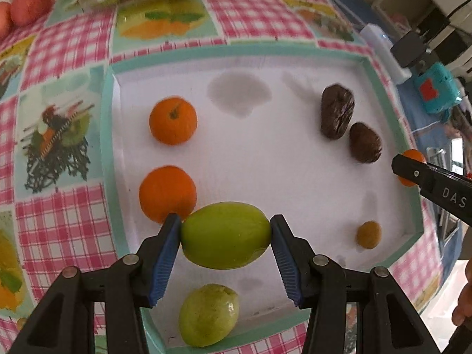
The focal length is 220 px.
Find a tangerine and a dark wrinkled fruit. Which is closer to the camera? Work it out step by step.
Tangerine: at (167, 190), depth ≈ 12.8 cm
Dark wrinkled fruit: at (337, 102), depth ≈ 17.3 cm
Compare the depths: 12.8 < 17.3
Closer: tangerine
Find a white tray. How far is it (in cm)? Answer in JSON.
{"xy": [267, 156], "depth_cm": 17.7}
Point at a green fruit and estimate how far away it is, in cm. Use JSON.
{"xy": [228, 235], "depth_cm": 9.8}
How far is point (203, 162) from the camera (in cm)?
16.7
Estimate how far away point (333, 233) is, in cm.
16.9
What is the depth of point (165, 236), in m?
0.090
